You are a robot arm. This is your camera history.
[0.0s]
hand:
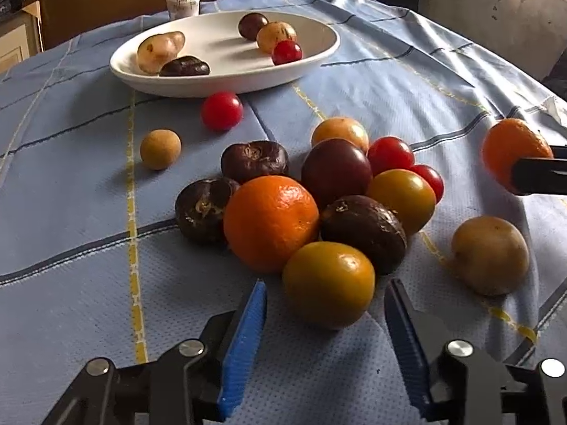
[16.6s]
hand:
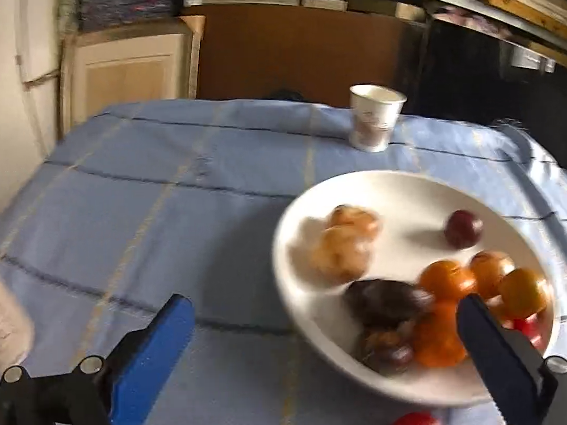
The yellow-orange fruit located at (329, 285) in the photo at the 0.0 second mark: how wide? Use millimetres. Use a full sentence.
The width across the yellow-orange fruit located at (329, 285) in the photo at the 0.0 second mark works out to 37 mm.
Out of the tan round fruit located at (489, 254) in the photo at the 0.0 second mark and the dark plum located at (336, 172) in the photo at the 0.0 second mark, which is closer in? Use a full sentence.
Comparing how far the tan round fruit located at (489, 254) in the photo at the 0.0 second mark and the dark plum located at (336, 172) in the photo at the 0.0 second mark are from the camera, the nearer is the tan round fruit.
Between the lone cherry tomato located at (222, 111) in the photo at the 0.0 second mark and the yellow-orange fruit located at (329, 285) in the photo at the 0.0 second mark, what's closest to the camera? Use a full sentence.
Looking at the lone cherry tomato located at (222, 111) in the photo at the 0.0 second mark and the yellow-orange fruit located at (329, 285) in the photo at the 0.0 second mark, what sits nearer the lens is the yellow-orange fruit.
